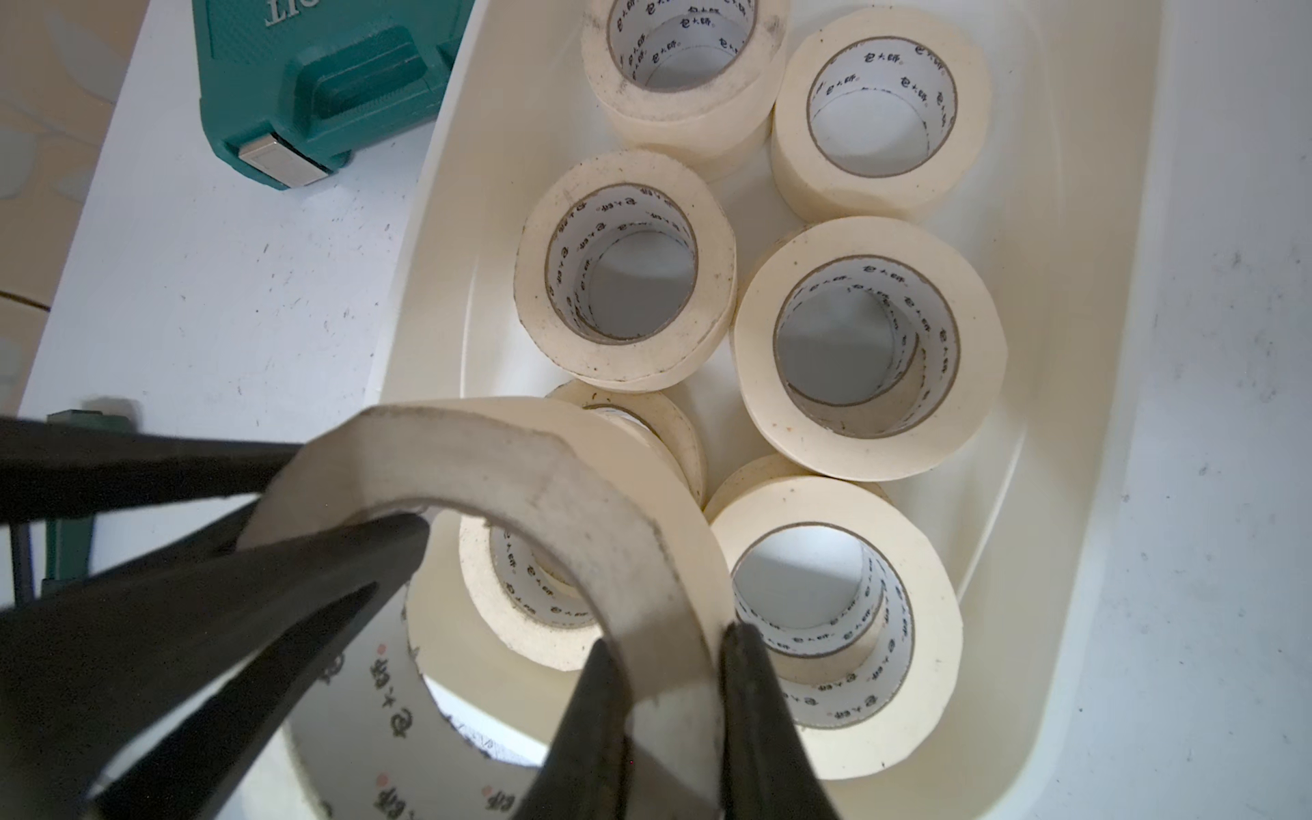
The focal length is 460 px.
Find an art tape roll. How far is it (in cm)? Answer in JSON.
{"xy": [890, 52], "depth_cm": 27.1}
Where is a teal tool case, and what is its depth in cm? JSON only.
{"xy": [321, 75], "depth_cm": 32.1}
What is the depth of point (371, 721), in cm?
11.1
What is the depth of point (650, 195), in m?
0.246
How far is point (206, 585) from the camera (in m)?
0.065
